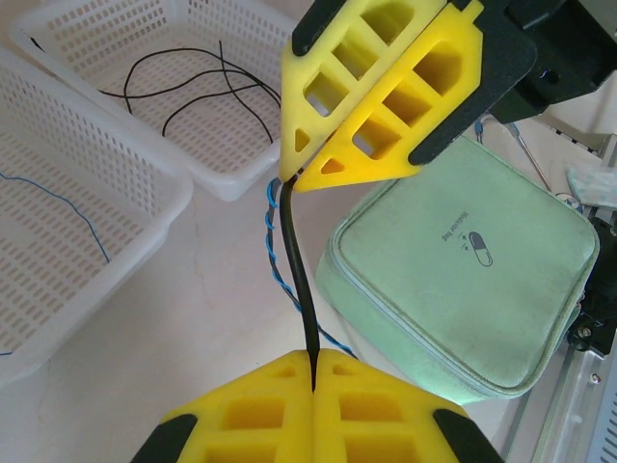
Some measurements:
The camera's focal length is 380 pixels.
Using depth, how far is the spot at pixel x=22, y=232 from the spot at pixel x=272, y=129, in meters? 0.324
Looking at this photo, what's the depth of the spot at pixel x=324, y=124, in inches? 4.1
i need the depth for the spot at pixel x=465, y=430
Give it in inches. 2.4
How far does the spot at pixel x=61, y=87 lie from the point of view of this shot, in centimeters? 39.4
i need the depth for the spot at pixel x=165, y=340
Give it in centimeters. 38.7
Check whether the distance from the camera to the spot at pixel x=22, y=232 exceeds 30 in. no
